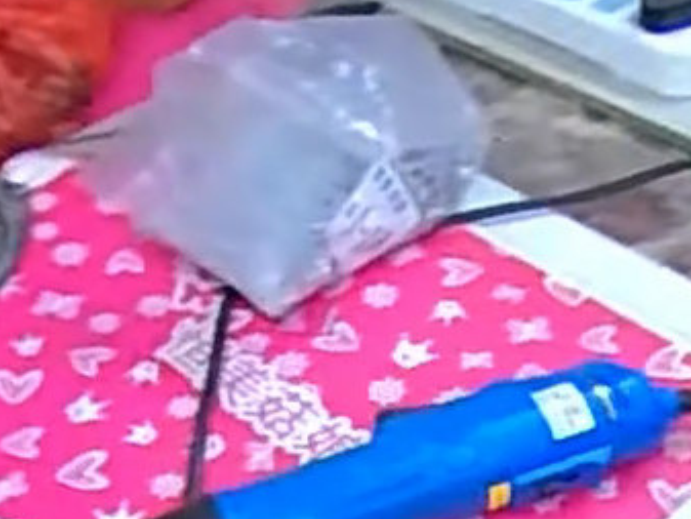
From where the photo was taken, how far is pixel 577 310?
666 millimetres

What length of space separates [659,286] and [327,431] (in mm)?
178

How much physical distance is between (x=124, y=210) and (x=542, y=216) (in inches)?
8.19

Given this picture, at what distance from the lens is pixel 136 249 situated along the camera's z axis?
0.713 metres

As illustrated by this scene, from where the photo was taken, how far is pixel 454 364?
2.114 feet

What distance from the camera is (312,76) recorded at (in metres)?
0.614

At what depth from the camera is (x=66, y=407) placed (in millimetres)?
633

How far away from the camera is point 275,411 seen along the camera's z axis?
24.65 inches

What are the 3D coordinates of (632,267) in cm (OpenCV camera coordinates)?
(13.6, 0.4, 68.8)

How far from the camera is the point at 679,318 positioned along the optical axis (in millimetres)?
656

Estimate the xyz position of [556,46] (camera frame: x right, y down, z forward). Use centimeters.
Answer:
(11.9, -12.0, 82.7)

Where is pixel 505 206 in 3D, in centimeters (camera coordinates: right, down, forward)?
(8.0, -2.6, 72.8)

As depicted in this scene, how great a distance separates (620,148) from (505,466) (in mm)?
267

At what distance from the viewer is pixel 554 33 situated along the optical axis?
32.60 inches

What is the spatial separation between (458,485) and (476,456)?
0.014 m

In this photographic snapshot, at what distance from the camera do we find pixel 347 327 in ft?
2.184
